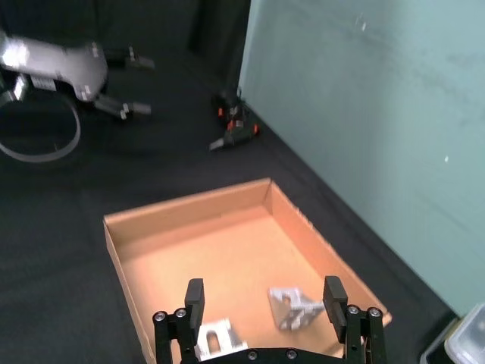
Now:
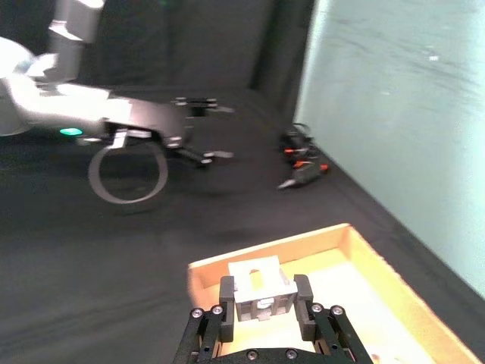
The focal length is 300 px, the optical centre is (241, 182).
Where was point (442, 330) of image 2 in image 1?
[346, 270]
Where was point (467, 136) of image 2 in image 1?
[389, 103]
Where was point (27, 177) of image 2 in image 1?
out of view
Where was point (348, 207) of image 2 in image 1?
[276, 167]
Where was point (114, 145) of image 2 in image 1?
[13, 97]
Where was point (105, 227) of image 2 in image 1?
[10, 188]
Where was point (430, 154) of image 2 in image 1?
[358, 120]
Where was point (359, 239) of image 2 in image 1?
[280, 195]
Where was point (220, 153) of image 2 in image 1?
[139, 107]
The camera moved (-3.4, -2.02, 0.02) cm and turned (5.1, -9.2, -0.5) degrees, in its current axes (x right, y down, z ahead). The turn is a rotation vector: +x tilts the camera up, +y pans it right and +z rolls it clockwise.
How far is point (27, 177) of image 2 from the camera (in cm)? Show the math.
Same point in image 1: out of view, so can't triangulate
Depth by eye: about 40.5 cm
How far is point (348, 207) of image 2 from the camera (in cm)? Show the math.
Same point in image 1: (276, 167)
Lens distortion: small
With the camera's turn undone = (276, 167) rotated by (-5.1, 9.2, 0.5) degrees = (326, 194)
Shift in x = 326 - 348 = -22 px
Pixels from centre = 326 - 241 = 85 px
Depth = (focal length * move right - pixels from centre * move ahead) / shift = (300 * (-3.4) - 85 * 0.02) / (-22) = (-1020 - 1.7) / (-22) = -1021.7 / (-22) = 46.4 cm
